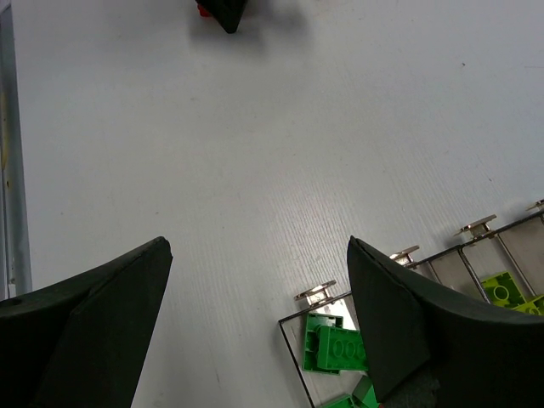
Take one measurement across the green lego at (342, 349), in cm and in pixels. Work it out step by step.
Actual size ≈ 3.3 cm
Edges: (342, 369), (343, 329)
Apparent size = √((343 - 342)² + (369 - 329)²) = 40 px
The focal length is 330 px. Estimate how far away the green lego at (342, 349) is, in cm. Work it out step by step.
Distance = focal length · actual size / apparent size = 330 · 3.3 / 40 = 27.2 cm
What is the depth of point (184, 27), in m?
0.430
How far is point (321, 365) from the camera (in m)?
0.254
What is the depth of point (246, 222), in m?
0.344
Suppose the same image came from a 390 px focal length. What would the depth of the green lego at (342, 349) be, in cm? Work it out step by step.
Distance = focal length · actual size / apparent size = 390 · 3.3 / 40 = 32.2 cm
